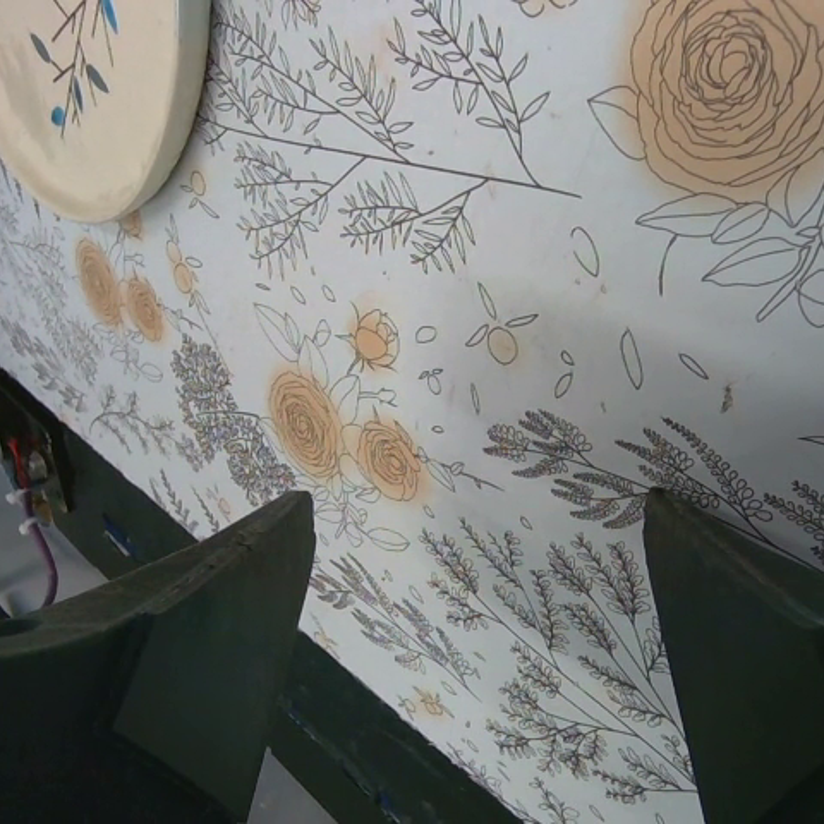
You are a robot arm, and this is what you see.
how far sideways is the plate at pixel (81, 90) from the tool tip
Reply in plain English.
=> The TCP must translate sideways to align with the plate at pixel (81, 90), by 14.2 cm to the left.
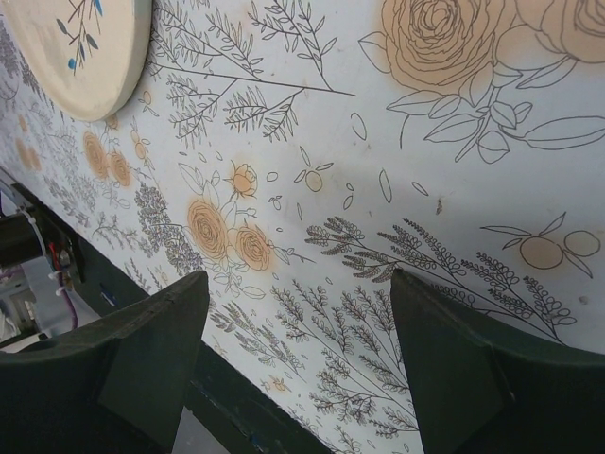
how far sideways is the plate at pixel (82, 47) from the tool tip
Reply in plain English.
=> The TCP must translate sideways to align with the plate at pixel (82, 47), by 14.2 cm to the left.
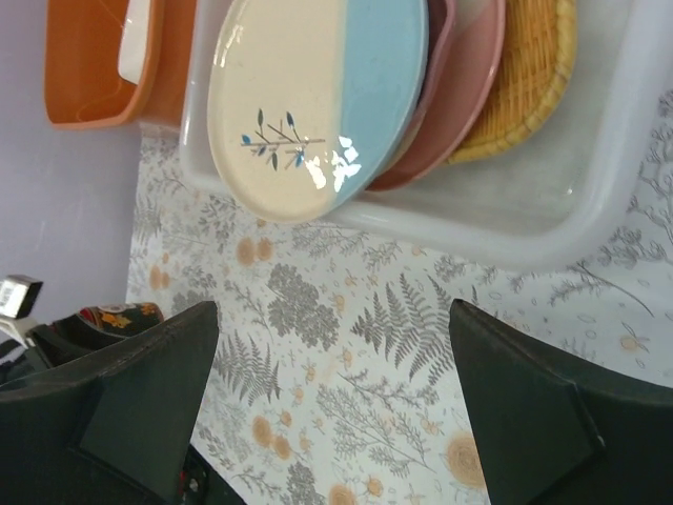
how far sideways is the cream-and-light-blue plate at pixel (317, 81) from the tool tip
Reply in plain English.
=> The TCP must translate sideways to align with the cream-and-light-blue plate at pixel (317, 81), by 1.3 cm to the left.
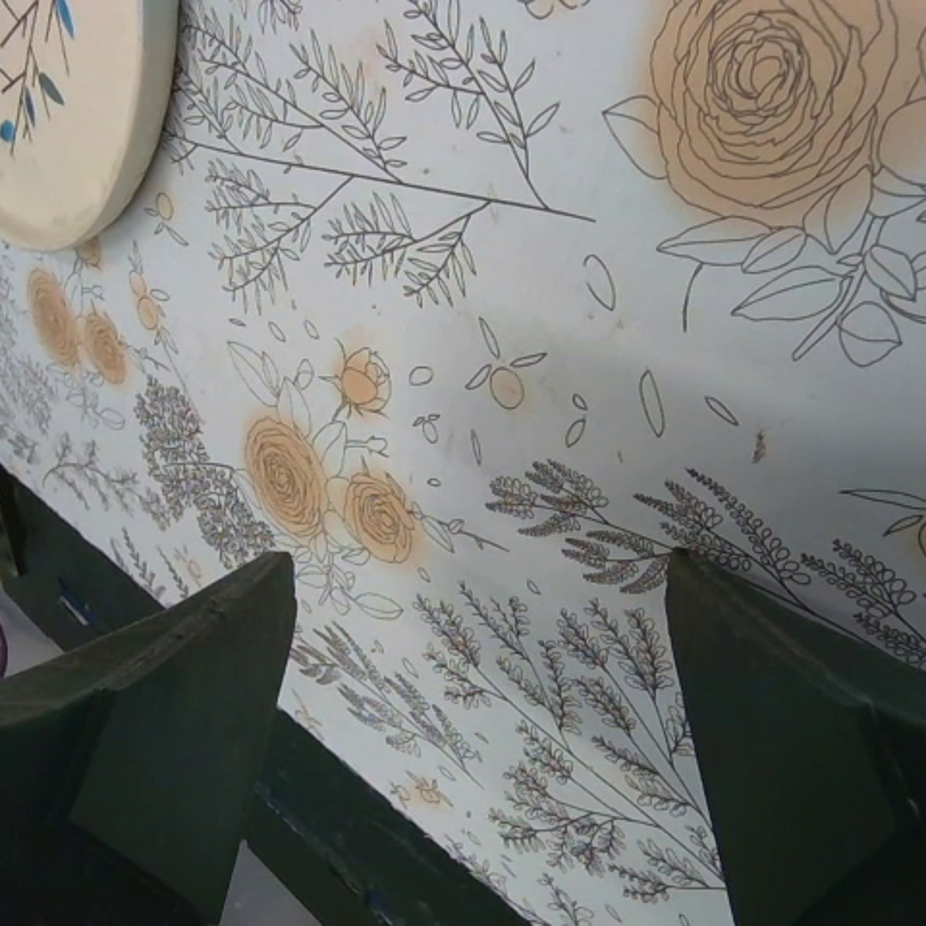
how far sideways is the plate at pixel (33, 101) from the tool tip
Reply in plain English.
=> The TCP must translate sideways to align with the plate at pixel (33, 101), by 14.1 cm to the left.
